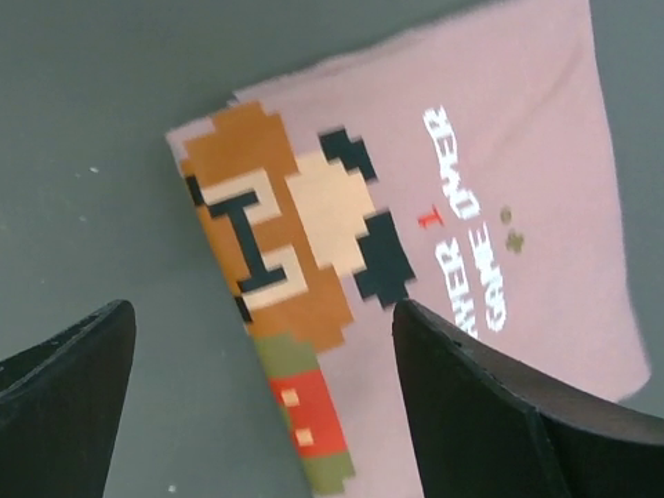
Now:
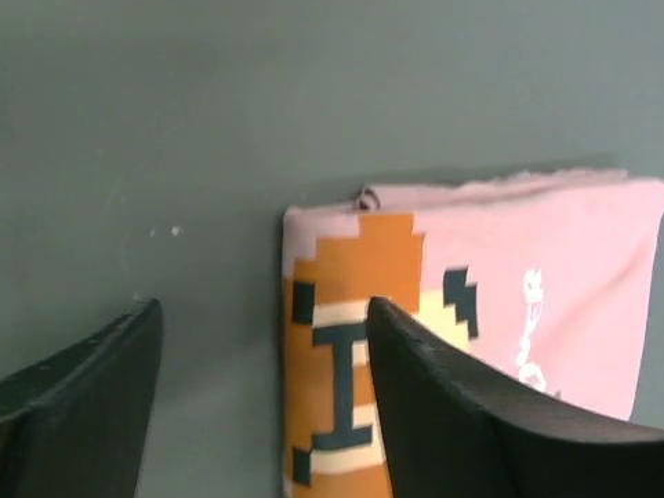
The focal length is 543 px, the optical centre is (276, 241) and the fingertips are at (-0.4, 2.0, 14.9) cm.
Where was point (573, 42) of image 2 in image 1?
out of view
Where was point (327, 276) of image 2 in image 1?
[203, 166]
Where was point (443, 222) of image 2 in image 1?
[297, 98]
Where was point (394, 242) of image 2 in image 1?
[251, 126]
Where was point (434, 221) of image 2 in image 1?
[285, 100]
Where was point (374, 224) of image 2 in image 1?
[227, 118]
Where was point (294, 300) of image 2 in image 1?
[190, 190]
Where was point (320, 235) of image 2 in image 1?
[186, 139]
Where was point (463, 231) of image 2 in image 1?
[323, 99]
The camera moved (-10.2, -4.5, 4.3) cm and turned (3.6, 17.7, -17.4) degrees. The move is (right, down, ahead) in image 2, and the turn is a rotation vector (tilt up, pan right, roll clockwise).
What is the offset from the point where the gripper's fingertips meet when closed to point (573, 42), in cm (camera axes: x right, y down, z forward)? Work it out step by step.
Match in image 1: out of view, so can't triangulate
Estimated depth ≈ 25.2 cm
Right of the camera ≈ 14.0 cm
Down from the camera ≈ -9.4 cm
From the fingertips = (right, down, depth) − fingertips = (14.0, -9.4, 25.2) − (-0.4, 2.0, 14.9) = (14.4, -11.4, 10.3) cm
Between the fingers? no
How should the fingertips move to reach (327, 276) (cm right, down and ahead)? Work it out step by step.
Match in image 1: (203, 166)
Lens distortion: small
With the camera's turn undone = (203, 166) rotated by (-3.6, -17.7, 17.4) degrees = (47, 149)
Parallax in x = 47 − 327 = -280 px
Pixels from centre = 47 − 276 = -229 px
Depth = (focal length × move right − pixels from centre × move ahead) / parallax = (543 × (-10.2) − (-229) × 4.3) / (-280) = (-5538.6 − (-984.7)) / (-280) = -4553.9 / (-280) = 16.3 cm
Right of the camera = (x − centre x) × depth / focal length = (327 − 276) × 16.3 / 543 = 1.5 cm
Down from the camera = (y − centre y) × depth / focal length = (276 − 241) × 16.3 / 543 = 1.1 cm
From the fingertips = (right, down, depth) − fingertips = (1.5, 1.1, 16.3) − (-0.4, 2.0, 14.9) = (1.9, -0.9, 1.4) cm
Between the fingers? no
